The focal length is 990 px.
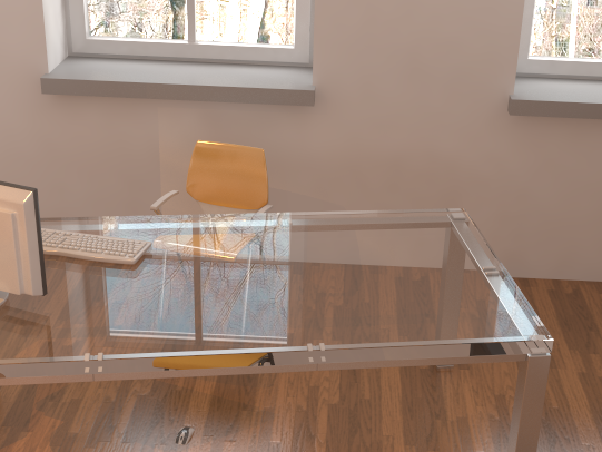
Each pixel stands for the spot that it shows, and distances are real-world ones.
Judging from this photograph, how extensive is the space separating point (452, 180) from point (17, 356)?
105 inches

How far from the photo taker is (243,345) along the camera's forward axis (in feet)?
10.2

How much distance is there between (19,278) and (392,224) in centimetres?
150

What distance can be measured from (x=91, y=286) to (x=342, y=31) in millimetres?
1976

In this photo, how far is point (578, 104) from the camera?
475 cm

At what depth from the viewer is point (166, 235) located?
12.6 feet

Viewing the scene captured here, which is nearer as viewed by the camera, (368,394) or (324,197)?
(368,394)

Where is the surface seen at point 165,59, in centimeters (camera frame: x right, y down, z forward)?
(-71, -87, 523)

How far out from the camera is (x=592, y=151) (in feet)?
16.2

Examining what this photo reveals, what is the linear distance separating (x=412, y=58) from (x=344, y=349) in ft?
6.95

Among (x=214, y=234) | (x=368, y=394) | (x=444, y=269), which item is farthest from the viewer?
(x=368, y=394)

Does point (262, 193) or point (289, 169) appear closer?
point (262, 193)

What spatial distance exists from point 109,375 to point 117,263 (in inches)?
25.0

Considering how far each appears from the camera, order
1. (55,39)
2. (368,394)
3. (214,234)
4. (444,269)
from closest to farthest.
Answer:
(444,269)
(214,234)
(368,394)
(55,39)

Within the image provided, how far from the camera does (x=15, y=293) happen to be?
3255 mm

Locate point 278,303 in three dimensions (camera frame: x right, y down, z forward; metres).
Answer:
(-0.07, 0.26, 3.36)

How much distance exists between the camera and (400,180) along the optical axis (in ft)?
16.6

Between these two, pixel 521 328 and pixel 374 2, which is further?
pixel 374 2

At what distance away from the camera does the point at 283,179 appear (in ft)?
16.7

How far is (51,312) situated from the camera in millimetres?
3266

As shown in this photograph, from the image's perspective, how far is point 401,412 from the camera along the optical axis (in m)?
4.08

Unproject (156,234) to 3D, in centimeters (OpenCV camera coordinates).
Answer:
(-56, 3, 384)

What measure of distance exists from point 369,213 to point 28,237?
1.48m
